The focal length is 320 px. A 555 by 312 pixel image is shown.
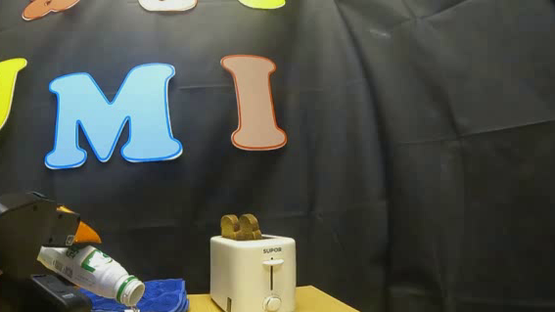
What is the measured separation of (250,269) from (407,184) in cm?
50.5

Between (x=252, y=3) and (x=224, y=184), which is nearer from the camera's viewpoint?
(x=224, y=184)

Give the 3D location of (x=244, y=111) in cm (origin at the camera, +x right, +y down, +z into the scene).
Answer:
(-8.5, -13.9, 84.9)

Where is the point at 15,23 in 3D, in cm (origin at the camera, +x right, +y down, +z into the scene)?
(-81.2, -59.5, 71.4)

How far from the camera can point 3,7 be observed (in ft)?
2.35

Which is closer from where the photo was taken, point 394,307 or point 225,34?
point 394,307

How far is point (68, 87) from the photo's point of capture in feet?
2.32

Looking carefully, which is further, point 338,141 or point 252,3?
point 252,3

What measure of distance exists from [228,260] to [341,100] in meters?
0.62

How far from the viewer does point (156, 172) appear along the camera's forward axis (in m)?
0.73

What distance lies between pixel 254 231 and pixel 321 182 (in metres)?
0.30

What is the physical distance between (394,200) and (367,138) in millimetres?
203

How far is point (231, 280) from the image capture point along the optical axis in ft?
1.73

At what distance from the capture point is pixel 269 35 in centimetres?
96.5

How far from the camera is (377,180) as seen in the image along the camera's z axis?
829 millimetres

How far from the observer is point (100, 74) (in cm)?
75.1

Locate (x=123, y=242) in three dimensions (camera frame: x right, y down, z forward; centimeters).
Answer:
(-36.6, 23.8, 66.0)

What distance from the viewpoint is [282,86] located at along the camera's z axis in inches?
35.95

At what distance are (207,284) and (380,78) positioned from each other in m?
0.83

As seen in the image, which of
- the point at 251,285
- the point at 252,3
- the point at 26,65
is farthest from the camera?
the point at 252,3

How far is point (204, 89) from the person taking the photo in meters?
0.83

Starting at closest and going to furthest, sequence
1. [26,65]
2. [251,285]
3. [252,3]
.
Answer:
1. [251,285]
2. [26,65]
3. [252,3]

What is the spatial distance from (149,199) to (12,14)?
0.95 meters
